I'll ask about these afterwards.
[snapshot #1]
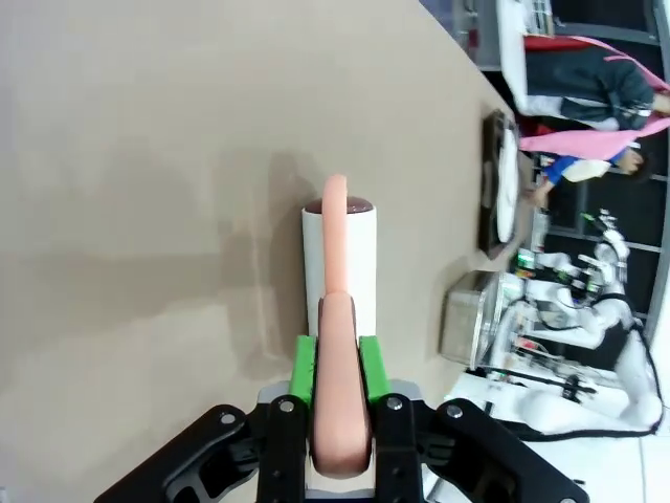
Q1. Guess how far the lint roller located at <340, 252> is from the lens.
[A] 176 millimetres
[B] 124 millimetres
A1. [A] 176 millimetres

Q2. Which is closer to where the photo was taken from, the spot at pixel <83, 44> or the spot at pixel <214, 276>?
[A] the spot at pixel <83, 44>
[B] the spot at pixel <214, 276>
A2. [A] the spot at pixel <83, 44>

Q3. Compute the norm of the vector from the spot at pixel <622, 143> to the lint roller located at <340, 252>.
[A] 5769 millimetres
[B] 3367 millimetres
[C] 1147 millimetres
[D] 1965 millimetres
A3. [D] 1965 millimetres

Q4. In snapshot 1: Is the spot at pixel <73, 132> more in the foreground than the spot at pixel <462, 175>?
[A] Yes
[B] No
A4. [A] Yes

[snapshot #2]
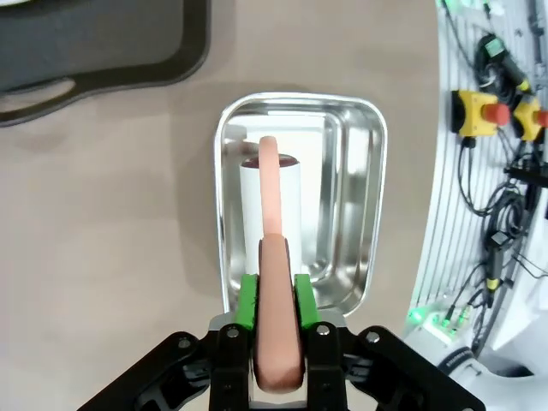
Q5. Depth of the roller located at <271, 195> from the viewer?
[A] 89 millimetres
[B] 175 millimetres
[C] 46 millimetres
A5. [B] 175 millimetres

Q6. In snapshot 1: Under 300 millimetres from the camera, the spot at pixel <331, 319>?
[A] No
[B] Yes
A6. [B] Yes

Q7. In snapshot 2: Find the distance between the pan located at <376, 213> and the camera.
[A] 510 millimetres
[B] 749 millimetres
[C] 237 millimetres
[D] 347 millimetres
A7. [C] 237 millimetres

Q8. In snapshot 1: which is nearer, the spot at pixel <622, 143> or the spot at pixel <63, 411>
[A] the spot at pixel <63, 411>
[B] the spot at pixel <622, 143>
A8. [A] the spot at pixel <63, 411>

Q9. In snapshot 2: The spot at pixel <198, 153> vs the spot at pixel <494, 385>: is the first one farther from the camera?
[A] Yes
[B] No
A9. [B] No

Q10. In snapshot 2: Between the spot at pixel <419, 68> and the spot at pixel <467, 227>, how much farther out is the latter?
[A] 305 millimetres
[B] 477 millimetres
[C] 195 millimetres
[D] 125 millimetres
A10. [A] 305 millimetres

